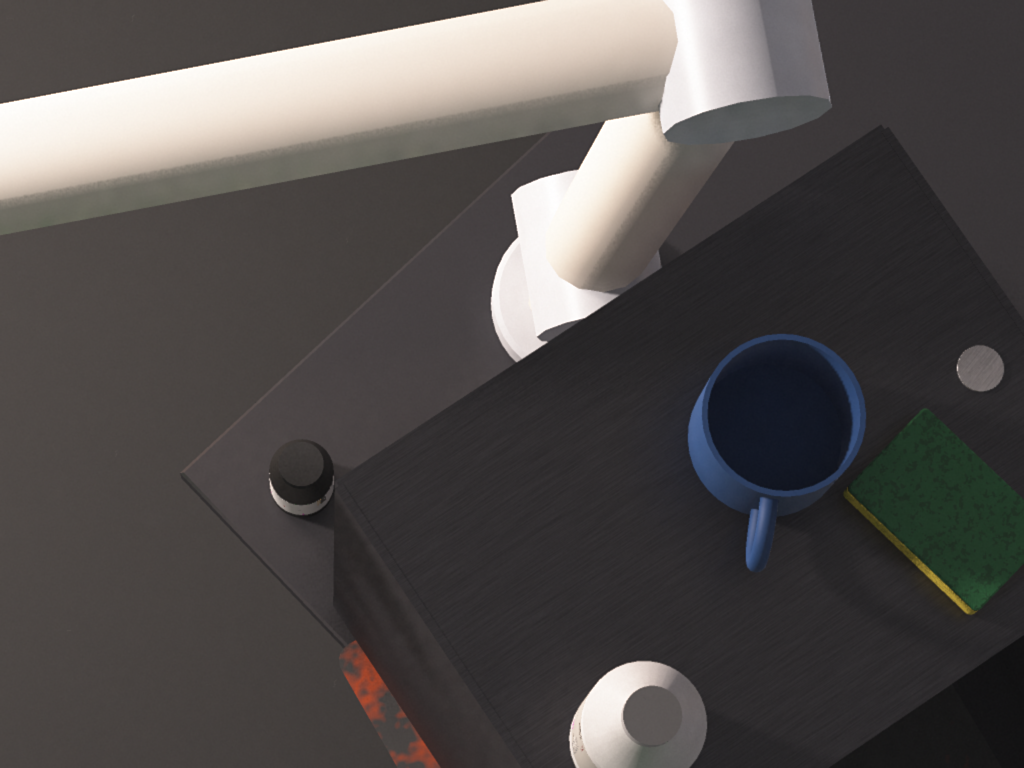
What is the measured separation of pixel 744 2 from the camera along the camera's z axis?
1918 millimetres

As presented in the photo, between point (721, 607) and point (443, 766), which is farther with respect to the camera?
point (443, 766)

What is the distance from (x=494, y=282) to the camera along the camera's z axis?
2.613 metres

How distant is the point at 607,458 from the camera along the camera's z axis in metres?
2.069

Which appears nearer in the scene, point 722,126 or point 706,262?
point 722,126

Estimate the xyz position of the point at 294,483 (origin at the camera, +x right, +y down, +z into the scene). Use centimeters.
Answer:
(-14.5, 6.6, 251.0)

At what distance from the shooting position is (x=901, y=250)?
2098 mm

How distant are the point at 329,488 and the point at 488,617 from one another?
1.686 ft

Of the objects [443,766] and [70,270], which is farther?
[70,270]

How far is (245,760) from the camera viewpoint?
3202 mm

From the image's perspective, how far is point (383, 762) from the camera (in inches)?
126.28

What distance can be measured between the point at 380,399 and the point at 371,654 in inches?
7.53

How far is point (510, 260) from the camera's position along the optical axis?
2.613 meters

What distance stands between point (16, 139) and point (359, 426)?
27.98 inches

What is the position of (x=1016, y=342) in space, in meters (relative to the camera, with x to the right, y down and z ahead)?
(0.280, -0.023, 2.092)

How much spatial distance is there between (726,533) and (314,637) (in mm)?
1201

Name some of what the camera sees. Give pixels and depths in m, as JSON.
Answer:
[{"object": "bottle", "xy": [301, 478], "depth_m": 2.511}]

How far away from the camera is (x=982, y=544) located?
204.6 cm
